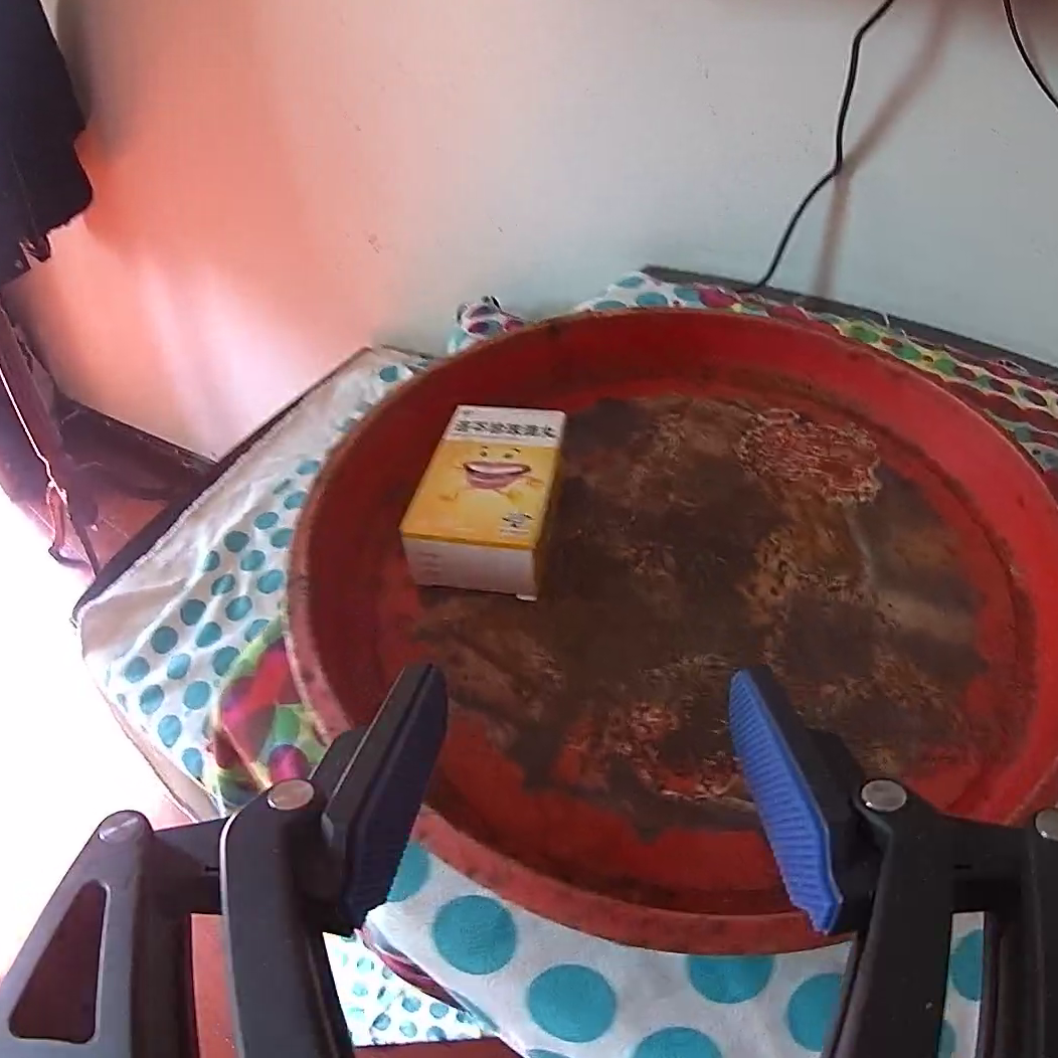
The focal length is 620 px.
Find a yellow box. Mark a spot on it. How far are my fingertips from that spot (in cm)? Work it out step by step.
Where the fingertips would meet: at (585, 667), depth ≈ 13.1 cm
Yellow box: at (476, 518), depth ≈ 23.1 cm
Ahead = object depth − fingertip depth = 23.1 − 13.1 = 10.0 cm
Right of the fingertips ≈ -4.1 cm
Down from the fingertips ≈ -3.0 cm
Total distance = √(ahead² + right² + down²) = √(10.0² + (-4.1)² + (-3.0)²) = 11.2 cm
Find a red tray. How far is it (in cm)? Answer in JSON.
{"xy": [772, 491], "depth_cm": 28.7}
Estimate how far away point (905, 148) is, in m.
0.37
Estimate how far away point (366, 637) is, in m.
0.22
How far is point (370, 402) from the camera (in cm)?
64.1
